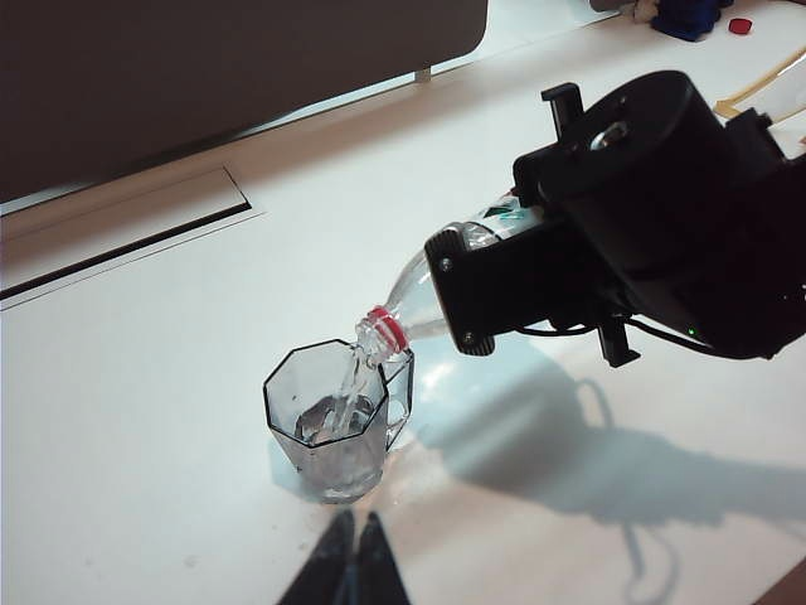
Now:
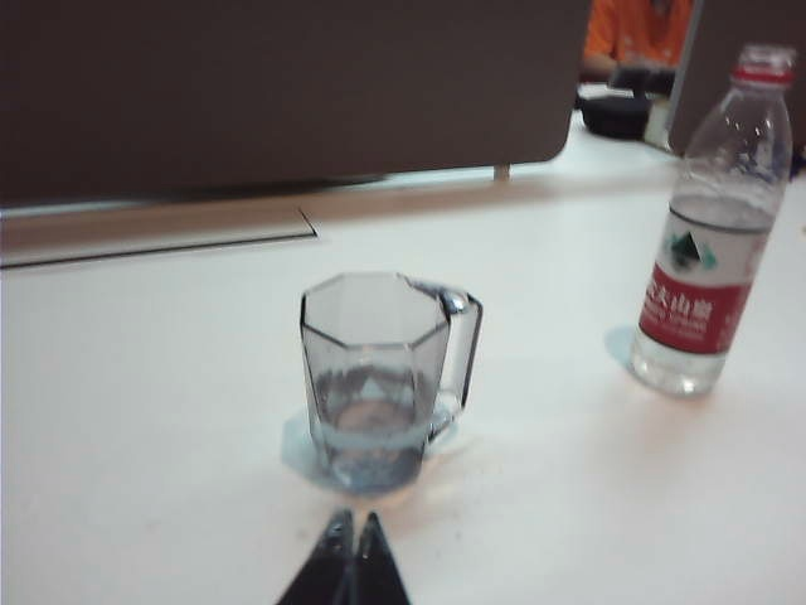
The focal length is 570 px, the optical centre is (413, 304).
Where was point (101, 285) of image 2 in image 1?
[64, 312]
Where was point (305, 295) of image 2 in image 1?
[265, 383]
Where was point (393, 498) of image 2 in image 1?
[365, 500]
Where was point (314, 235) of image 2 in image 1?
[248, 206]
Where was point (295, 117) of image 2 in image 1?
[199, 74]
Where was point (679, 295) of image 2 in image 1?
hidden
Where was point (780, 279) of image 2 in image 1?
hidden
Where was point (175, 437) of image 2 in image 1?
[183, 475]
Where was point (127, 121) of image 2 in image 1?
[28, 121]
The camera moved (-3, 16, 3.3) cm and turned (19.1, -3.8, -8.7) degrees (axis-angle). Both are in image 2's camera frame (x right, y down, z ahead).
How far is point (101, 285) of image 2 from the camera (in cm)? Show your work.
Same point in image 1: (64, 312)
Lens distortion: small
With the camera's turn undone = (64, 312) rotated by (-19.1, 3.8, 8.7) degrees = (88, 453)
Parallax in y = 453 - 285 = 168 px
Pixels from centre = 453 - 304 = 149 px
Depth = (focal length * move down - pixels from centre * move ahead) / parallax = (570 * 16 - 149 * 3.3) / 168 = (9120 - 491.7) / 168 = 8628.3 / 168 = 51.4 cm
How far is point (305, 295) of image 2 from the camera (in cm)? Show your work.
Same point in image 1: (265, 383)
Lens distortion: small
With the camera's turn undone = (265, 383) rotated by (-19.1, 3.8, 8.7) degrees = (266, 566)
Parallax in y = 566 - 295 = 271 px
Pixels from centre = 566 - 304 = 262 px
Depth = (focal length * move down - pixels from centre * move ahead) / parallax = (570 * 16 - 262 * 3.3) / 271 = (9120 - 864.6) / 271 = 8255.4 / 271 = 30.5 cm
